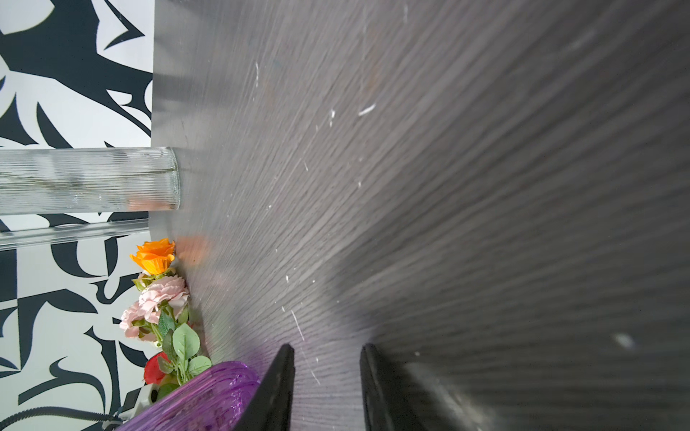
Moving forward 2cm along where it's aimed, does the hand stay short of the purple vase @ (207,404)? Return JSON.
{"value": true}
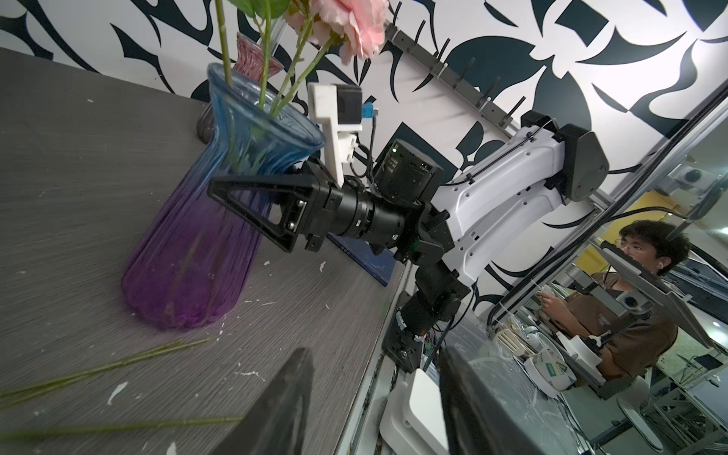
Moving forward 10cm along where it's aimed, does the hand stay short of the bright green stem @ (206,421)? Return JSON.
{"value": false}
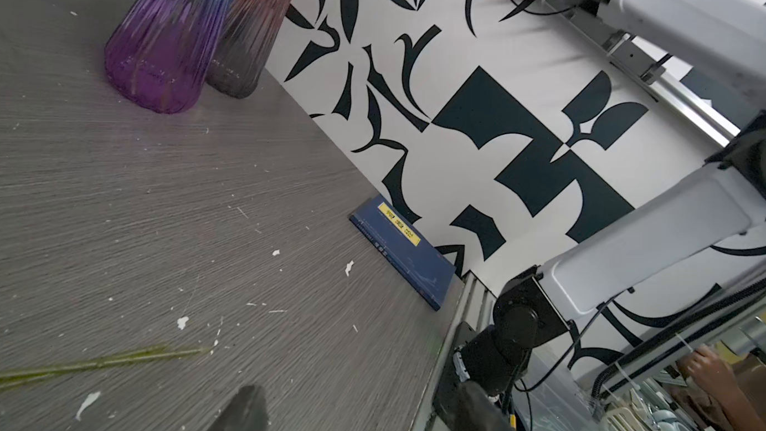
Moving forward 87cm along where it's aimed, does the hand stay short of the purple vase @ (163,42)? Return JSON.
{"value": false}
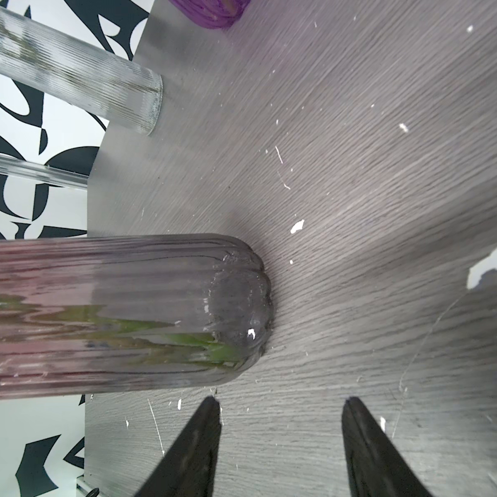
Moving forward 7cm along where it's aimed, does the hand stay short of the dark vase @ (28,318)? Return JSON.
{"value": false}
